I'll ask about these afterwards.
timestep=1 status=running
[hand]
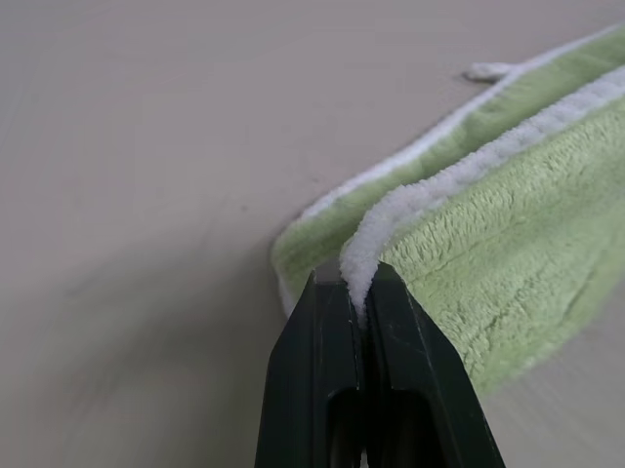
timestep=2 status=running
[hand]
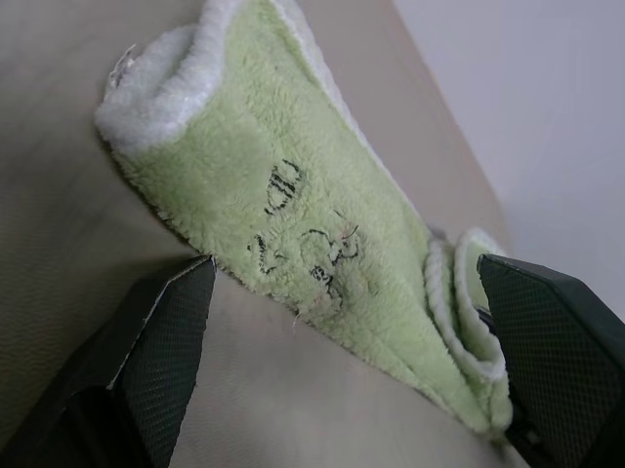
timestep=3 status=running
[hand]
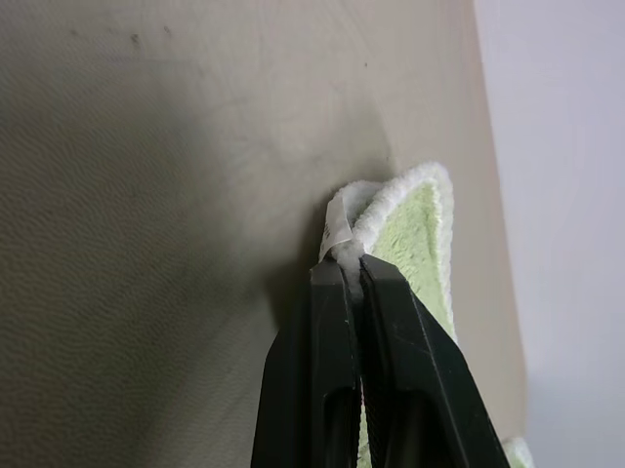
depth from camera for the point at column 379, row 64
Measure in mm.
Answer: around 165 mm
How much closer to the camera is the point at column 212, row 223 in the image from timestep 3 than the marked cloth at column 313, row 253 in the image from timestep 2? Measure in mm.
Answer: 40 mm
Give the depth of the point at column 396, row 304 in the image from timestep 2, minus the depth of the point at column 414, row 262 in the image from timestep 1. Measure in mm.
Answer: 56 mm
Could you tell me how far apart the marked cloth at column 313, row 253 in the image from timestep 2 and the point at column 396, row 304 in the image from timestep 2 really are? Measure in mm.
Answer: around 52 mm
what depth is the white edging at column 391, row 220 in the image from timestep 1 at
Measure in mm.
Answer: around 93 mm
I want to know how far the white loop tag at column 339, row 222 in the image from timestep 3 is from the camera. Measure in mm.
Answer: around 108 mm
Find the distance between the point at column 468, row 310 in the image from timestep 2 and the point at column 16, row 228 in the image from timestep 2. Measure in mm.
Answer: around 203 mm
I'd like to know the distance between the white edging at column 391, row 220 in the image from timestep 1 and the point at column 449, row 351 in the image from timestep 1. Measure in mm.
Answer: around 36 mm
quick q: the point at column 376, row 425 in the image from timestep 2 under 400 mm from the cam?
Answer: yes
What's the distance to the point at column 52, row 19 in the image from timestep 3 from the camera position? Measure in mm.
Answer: around 62 mm
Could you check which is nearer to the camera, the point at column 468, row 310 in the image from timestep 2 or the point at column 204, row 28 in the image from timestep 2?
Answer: the point at column 204, row 28 in the image from timestep 2
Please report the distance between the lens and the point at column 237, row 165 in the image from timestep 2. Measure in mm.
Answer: around 100 mm
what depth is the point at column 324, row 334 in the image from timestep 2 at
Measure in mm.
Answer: around 137 mm
